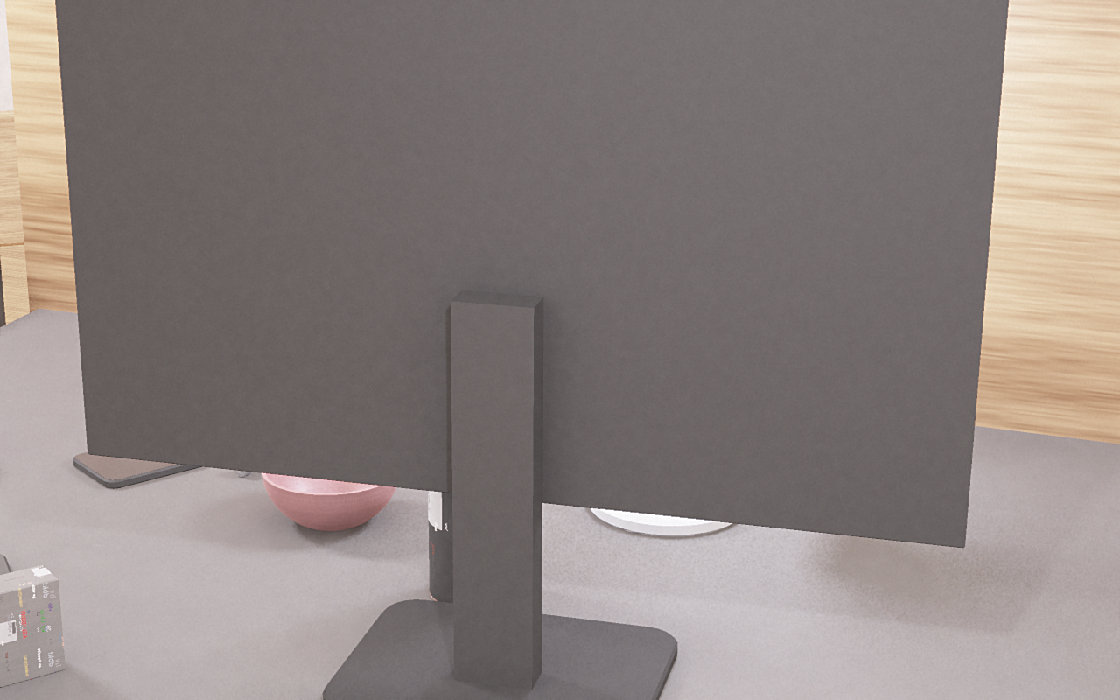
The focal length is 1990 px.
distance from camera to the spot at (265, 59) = 1.3 metres
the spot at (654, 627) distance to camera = 1.4 metres
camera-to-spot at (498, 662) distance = 1.3 metres
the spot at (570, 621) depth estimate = 1.4 metres
